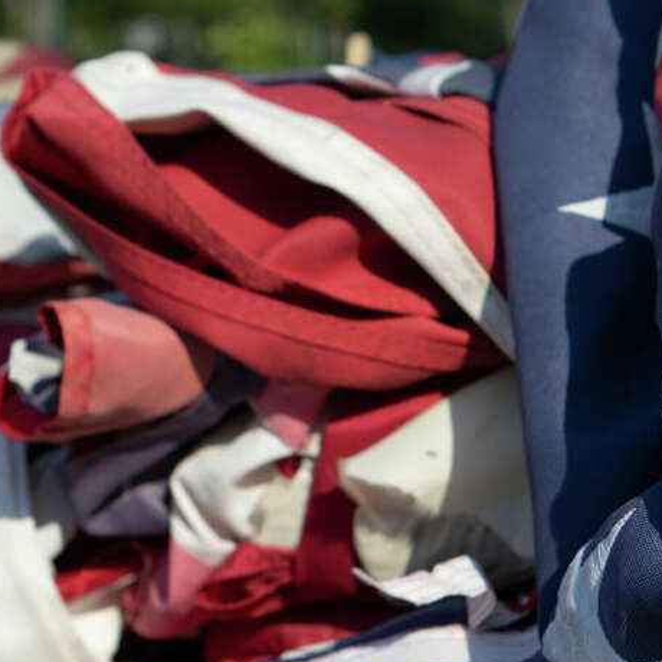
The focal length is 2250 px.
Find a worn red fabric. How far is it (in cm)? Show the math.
Pixel: (268, 230)
Edge pixels: (6, 156), (492, 272)
Apparent span = sqrt((492 - 6)^2 + (272 - 156)^2) = 500 px
True span ≈ 19.5 cm
Depth = focal length * true span / apparent span = 2250 * 19.5 / 500 = 87.8 cm
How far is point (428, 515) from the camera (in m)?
0.880
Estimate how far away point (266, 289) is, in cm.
86.8
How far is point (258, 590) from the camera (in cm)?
92.4
